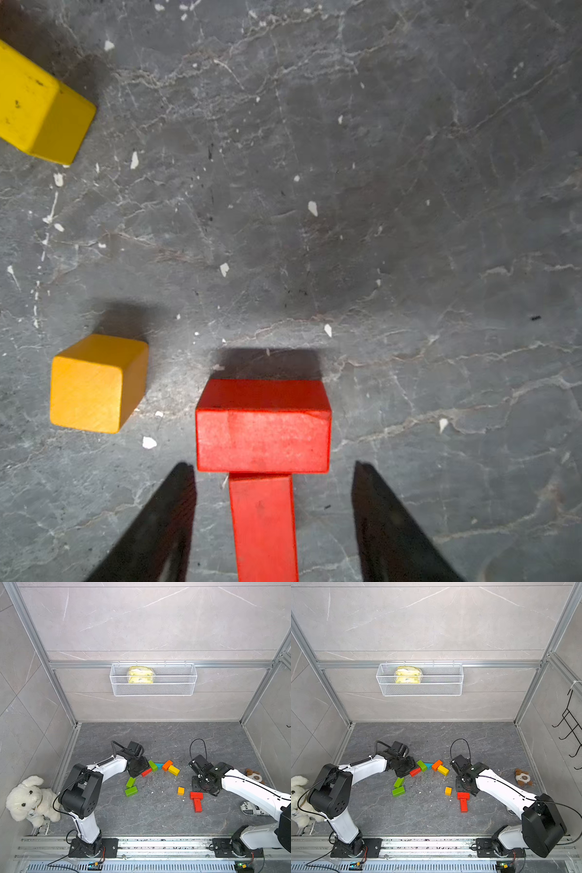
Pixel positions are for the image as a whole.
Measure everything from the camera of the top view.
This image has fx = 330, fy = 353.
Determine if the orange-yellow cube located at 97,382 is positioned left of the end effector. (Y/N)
Y
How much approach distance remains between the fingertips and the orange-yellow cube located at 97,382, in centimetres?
4.3
